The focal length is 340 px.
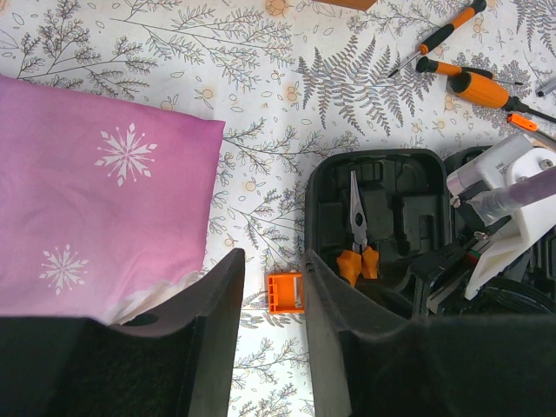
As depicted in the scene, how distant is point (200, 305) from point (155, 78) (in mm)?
256

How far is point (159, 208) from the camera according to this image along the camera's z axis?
0.25m

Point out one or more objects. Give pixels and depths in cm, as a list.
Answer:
- case (408, 200): 32.6 cm
- pink cloth (104, 182): 23.8 cm

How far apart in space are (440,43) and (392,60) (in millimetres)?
59

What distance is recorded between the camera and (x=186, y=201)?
0.26 m

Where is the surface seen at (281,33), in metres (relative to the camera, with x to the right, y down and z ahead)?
(0.002, -0.167, 0.312)

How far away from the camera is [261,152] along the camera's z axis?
31.1cm

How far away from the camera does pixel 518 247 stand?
5.98 inches

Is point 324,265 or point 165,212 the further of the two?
point 165,212

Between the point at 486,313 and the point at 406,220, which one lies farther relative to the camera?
the point at 406,220

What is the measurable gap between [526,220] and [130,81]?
28.9 centimetres

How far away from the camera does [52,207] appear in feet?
0.76

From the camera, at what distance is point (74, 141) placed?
23.2 centimetres

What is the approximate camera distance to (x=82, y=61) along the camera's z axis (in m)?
0.27

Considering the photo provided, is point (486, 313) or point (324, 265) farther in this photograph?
point (486, 313)

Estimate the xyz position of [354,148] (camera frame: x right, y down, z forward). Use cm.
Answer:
(7.5, -6.4, 33.7)

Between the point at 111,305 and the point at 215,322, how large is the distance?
8.14 inches

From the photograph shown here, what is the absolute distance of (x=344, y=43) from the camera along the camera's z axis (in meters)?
0.33
